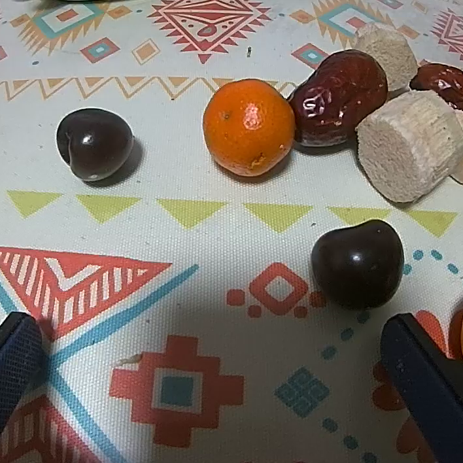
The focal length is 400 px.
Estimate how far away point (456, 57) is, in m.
0.20
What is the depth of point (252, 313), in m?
0.12
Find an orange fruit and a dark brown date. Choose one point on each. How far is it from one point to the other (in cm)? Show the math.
Orange fruit: pixel (248, 122), depth ≈ 12.6 cm
Dark brown date: pixel (346, 87), depth ≈ 13.8 cm
Difference in the image plane ≈ 4.1 cm
Depth difference = 13.8 − 12.6 = 1.2 cm
Total distance = √(difference in the image plane² + depth difference²) = √(4.1² + 1.2²) = 4.3 cm
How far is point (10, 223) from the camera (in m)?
0.14
